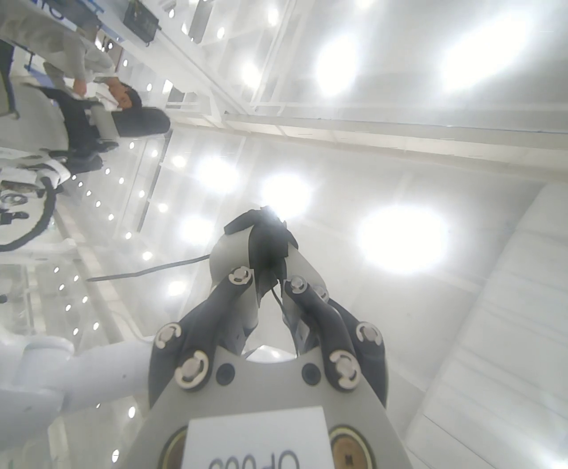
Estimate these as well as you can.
**Question:** Report the depth value at the spot at pixel [300, 90]. Report lengths in metres.
**Answer:** 5.58

**Question:** What depth does the camera see the spot at pixel [338, 284] at? Report lengths in metres.
**Answer:** 5.25

**Question:** Identify whichever of the spot at pixel [394, 82] and the spot at pixel [259, 43] lies farther from the camera.
**Answer:** spot at pixel [259, 43]

**Question:** the depth at the spot at pixel [418, 299]? Report lengths in metres.
**Answer:** 4.50

**Question:** How much distance lies between the spot at pixel [338, 284] and the spot at pixel [394, 82], point to point? Report lengths in metres.
**Answer:** 4.88

**Question:** How far from the camera would you say the spot at pixel [346, 79] is? Report lengths in metres.
**Answer:** 4.91

**Question:** How far away from the viewer does the spot at pixel [412, 149] sit? Report lengths in metres.
**Answer:** 4.41

**Question:** how far is it the spot at pixel [300, 90] to the spot at pixel [418, 299]
Report lengths in metres.
**Answer:** 6.16

